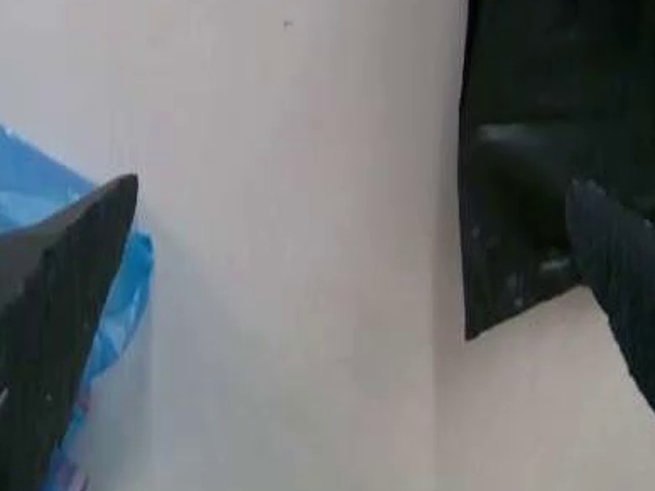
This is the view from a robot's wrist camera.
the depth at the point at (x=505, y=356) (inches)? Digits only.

22.1

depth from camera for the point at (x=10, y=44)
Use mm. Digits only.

434

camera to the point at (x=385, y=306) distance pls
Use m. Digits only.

0.534

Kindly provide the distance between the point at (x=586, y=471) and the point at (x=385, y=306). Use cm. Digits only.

27.1

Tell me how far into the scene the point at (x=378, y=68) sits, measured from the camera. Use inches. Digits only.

18.5

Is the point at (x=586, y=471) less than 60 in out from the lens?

Yes

